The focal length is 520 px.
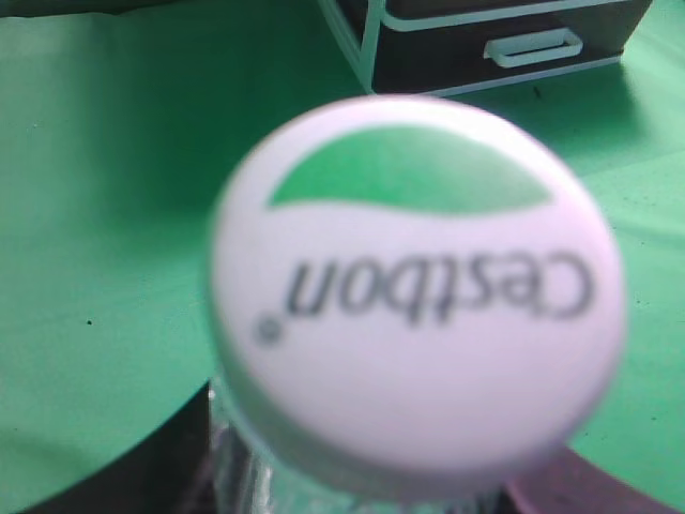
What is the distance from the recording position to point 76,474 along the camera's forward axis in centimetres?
35.2

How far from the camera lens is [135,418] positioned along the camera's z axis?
375 mm

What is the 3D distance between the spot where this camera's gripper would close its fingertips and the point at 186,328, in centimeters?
32.2

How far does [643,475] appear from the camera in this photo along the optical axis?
382 mm

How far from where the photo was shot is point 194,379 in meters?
0.39

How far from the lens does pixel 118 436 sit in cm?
36.7

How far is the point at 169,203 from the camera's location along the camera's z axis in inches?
18.85

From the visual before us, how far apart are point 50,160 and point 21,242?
0.298 feet

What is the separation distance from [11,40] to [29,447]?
44.2 centimetres

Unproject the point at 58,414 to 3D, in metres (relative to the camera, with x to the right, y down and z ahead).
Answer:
(-0.198, 0.123, 0.371)

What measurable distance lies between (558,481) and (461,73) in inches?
22.23

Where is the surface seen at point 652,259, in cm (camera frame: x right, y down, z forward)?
(28.7, 1.9, 49.3)

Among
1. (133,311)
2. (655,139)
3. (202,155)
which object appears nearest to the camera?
(133,311)

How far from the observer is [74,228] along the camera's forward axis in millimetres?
454

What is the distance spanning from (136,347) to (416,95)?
386 millimetres

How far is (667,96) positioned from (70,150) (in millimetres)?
660

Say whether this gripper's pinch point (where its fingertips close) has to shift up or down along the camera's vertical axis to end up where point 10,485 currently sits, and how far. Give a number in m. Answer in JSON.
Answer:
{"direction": "down", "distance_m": 0.129}

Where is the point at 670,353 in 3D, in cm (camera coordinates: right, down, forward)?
(27.1, 9.5, 43.9)

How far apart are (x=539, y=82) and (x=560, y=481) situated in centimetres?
63.2

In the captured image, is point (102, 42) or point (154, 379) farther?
point (102, 42)

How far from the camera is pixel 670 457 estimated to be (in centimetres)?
39.1

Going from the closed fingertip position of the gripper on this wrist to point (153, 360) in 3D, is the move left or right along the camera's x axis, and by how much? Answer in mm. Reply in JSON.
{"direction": "left", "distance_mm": 144}

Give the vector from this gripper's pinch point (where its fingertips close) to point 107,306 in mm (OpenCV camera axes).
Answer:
(-188, 21, 298)

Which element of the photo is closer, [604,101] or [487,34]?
[487,34]

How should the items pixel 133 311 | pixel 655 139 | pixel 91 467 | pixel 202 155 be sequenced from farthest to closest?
pixel 655 139
pixel 202 155
pixel 133 311
pixel 91 467

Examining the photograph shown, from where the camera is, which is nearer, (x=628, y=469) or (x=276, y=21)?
(x=628, y=469)

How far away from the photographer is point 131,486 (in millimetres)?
65
